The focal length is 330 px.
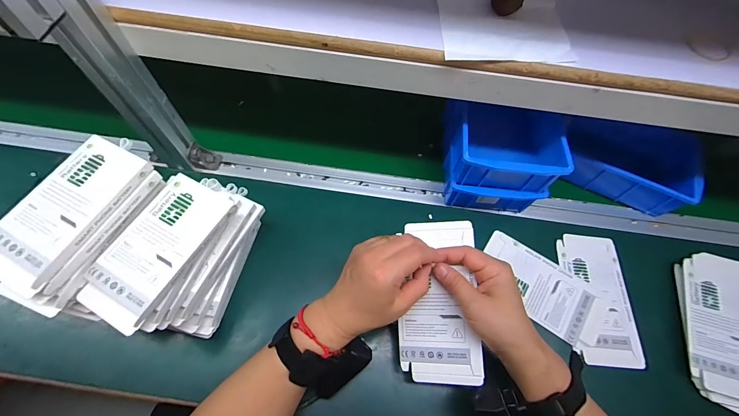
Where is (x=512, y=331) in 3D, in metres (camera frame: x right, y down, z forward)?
(0.134, 0.116, 0.315)

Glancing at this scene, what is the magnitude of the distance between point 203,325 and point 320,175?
0.862 ft

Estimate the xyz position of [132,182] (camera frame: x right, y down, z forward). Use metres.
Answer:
(-0.235, -0.025, 0.332)

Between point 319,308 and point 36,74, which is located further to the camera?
point 36,74

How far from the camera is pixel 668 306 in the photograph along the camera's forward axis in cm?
44.6

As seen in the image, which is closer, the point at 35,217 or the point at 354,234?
the point at 35,217

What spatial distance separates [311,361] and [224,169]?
1.078ft

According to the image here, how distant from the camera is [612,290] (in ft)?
1.49

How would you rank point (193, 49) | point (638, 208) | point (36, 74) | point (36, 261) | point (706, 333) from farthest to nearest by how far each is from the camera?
1. point (36, 74)
2. point (638, 208)
3. point (706, 333)
4. point (193, 49)
5. point (36, 261)

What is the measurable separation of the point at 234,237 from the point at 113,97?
0.675 ft

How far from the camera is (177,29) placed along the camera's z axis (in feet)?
1.10

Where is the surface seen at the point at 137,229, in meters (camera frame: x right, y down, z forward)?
(-0.234, 0.022, 0.337)

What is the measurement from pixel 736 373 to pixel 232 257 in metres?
0.61

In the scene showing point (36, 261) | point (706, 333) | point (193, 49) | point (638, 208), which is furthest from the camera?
point (638, 208)

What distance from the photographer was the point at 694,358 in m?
0.40

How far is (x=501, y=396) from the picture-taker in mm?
336

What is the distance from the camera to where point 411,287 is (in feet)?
1.09

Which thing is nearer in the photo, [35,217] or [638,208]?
[35,217]

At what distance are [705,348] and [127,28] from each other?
0.76 metres

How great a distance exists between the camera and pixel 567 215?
20.28 inches

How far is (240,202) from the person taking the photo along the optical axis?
39.3 centimetres

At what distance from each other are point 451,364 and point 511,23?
14.35 inches

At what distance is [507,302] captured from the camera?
32.4 cm
